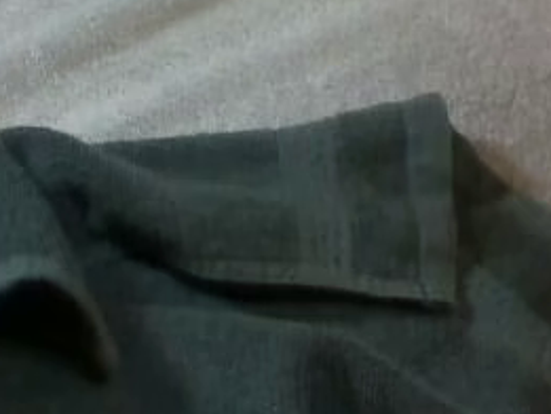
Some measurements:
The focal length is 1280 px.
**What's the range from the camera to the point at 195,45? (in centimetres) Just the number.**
57.9

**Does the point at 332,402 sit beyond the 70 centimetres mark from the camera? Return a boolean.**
false

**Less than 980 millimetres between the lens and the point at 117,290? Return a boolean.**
true

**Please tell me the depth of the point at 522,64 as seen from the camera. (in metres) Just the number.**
0.599

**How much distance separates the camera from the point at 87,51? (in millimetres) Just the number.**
566

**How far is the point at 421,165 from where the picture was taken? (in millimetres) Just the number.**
520

